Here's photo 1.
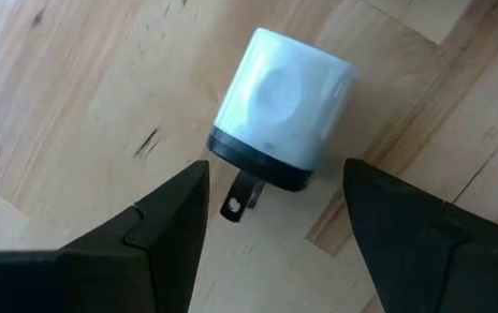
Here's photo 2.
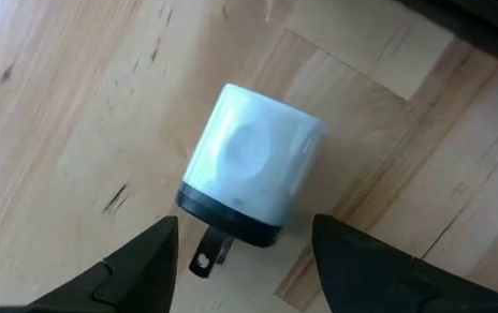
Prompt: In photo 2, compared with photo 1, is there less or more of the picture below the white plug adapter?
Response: less

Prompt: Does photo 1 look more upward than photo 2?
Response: no

